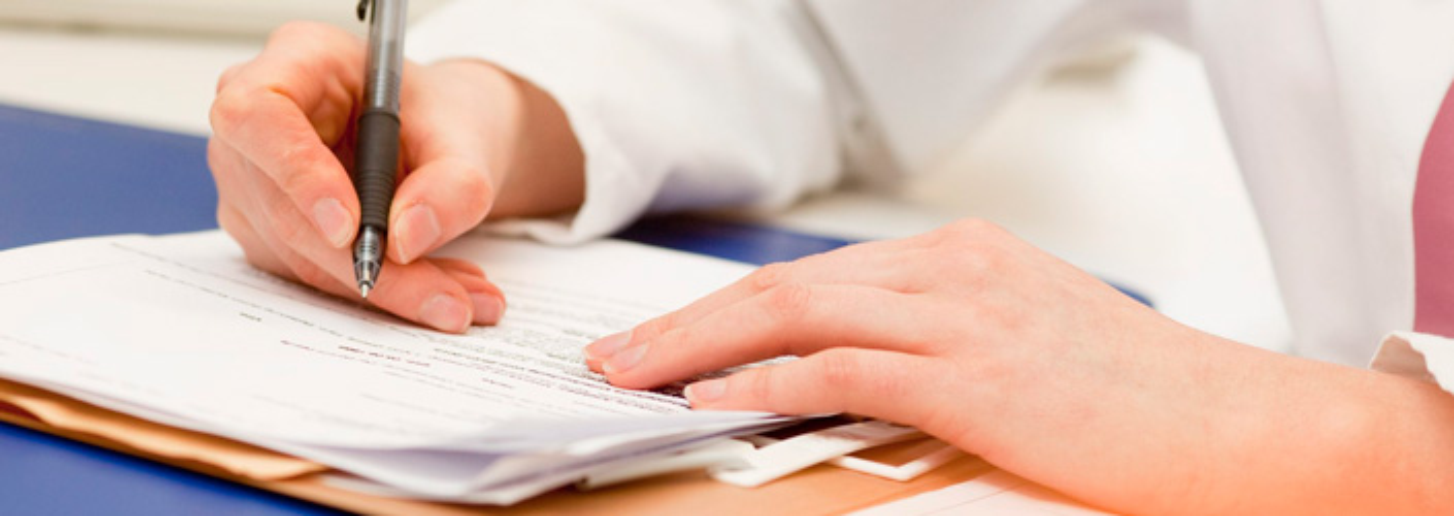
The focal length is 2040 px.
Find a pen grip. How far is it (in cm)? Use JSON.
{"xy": [376, 166], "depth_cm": 58.2}
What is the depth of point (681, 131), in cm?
80.0
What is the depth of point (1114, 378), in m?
0.508
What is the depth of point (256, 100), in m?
0.571
